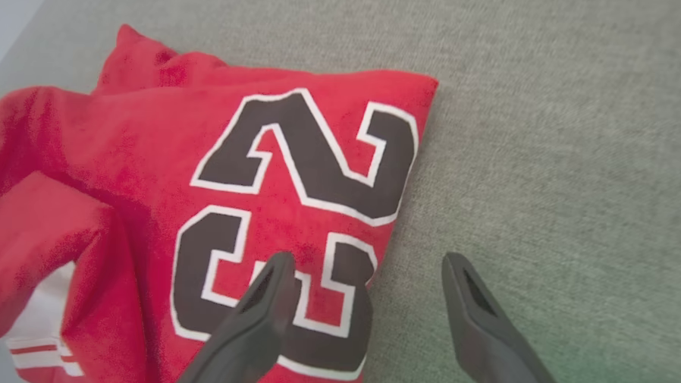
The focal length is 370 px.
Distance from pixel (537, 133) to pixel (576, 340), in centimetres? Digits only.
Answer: 6.8
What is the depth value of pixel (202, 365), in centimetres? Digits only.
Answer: 7.0
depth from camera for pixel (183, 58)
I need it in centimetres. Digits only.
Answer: 20.0
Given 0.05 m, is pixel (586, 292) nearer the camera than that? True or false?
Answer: false
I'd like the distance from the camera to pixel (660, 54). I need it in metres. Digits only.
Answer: 0.120
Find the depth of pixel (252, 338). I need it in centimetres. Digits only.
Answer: 7.8
